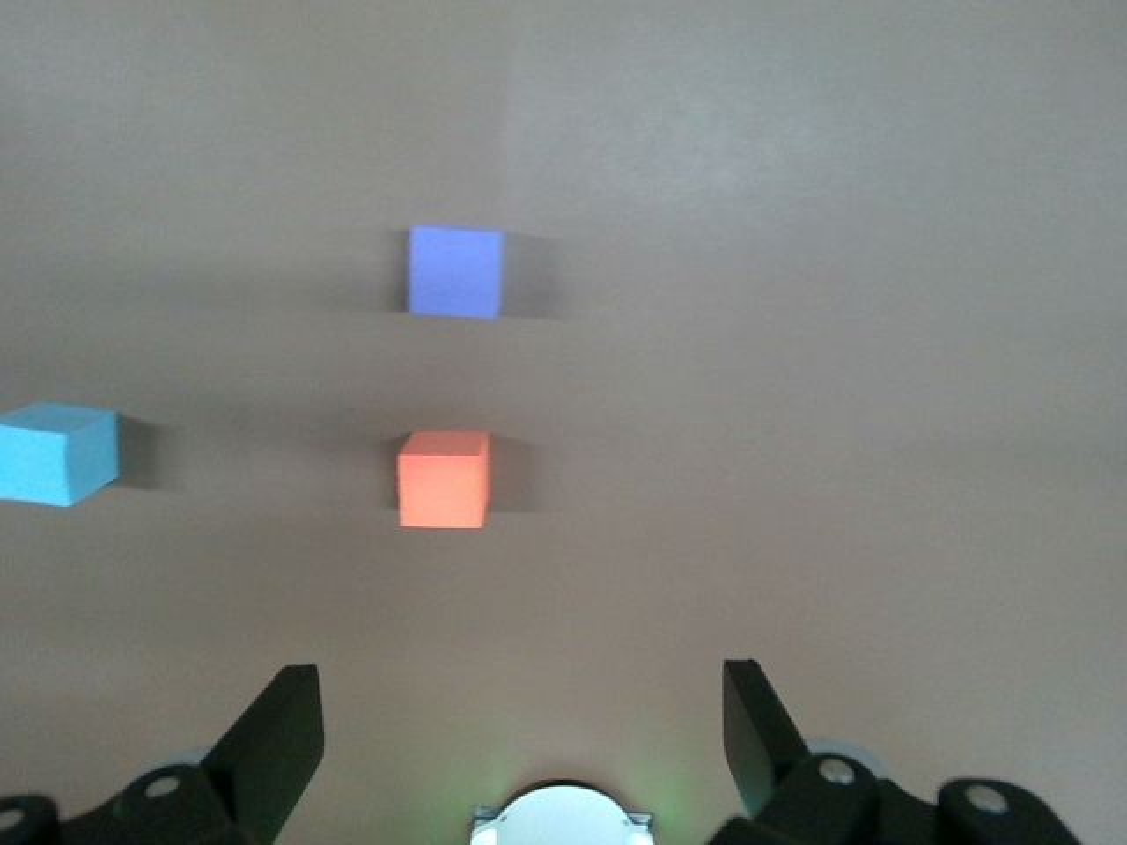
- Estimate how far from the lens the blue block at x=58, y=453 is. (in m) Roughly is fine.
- 0.51 m
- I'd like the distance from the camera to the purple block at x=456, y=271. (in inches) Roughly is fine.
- 19 in
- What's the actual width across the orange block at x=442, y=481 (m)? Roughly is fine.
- 0.07 m
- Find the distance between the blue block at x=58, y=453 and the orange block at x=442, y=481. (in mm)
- 287 mm
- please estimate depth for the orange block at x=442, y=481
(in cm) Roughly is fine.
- 52 cm
